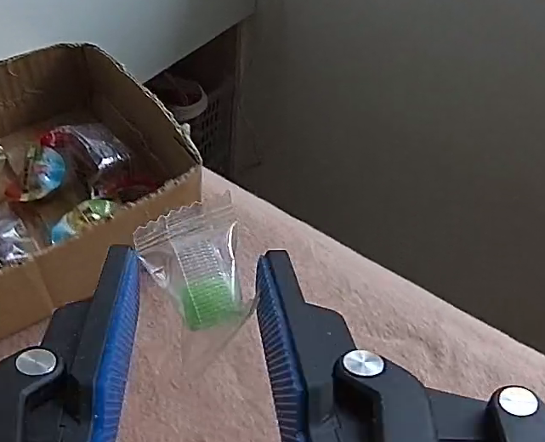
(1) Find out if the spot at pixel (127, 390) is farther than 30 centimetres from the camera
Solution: No
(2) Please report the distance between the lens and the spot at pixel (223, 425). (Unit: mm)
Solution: Around 245 millimetres.
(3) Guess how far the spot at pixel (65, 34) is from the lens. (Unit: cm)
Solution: I'd estimate 48 centimetres.
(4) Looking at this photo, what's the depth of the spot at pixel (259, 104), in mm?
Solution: 882 millimetres or so.
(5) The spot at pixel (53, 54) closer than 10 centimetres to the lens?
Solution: No
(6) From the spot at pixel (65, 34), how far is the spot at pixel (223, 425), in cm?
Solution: Straight line: 41 centimetres.
